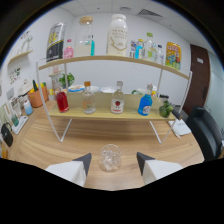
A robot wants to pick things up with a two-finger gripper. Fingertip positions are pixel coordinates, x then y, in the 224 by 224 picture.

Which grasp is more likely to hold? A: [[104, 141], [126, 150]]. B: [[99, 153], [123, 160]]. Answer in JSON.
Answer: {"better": "B", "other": "slips"}

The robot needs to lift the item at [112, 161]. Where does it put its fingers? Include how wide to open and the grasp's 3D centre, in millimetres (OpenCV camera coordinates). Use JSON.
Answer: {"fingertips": [[96, 159], [122, 162]], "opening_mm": 90, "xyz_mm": [-7, 166, 265]}

